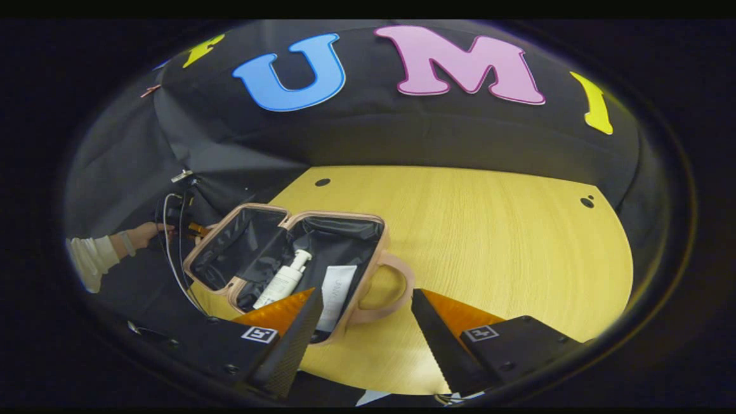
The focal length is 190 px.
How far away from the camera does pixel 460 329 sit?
0.070m

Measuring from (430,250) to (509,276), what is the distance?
0.176m

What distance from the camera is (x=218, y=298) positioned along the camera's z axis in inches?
11.85

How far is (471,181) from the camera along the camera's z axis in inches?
18.96

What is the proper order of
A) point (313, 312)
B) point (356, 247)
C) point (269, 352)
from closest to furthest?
point (269, 352) → point (313, 312) → point (356, 247)

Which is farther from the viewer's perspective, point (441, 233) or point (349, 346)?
point (441, 233)

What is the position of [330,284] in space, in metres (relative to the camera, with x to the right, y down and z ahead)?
(-0.065, 0.151, 0.305)

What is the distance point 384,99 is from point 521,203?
468mm

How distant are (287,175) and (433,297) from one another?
0.736m

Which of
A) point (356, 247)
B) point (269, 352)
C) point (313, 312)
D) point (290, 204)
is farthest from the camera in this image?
point (290, 204)

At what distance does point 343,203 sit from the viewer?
1.678 ft

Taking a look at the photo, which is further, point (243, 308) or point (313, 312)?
point (243, 308)

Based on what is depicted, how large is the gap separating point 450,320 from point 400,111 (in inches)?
19.75

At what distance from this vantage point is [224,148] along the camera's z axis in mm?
470

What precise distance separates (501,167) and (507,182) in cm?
5.8

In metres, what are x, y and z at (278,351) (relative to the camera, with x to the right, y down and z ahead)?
(-0.038, 0.069, 0.051)

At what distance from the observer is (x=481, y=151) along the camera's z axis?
452mm

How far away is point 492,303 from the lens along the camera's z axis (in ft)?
0.737

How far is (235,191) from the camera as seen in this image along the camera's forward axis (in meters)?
0.636

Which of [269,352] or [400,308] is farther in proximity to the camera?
[400,308]

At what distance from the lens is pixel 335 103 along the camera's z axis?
1.463 ft

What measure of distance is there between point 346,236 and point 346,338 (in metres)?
0.226

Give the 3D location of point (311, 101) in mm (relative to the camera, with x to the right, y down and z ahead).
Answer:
(-155, -352, 447)
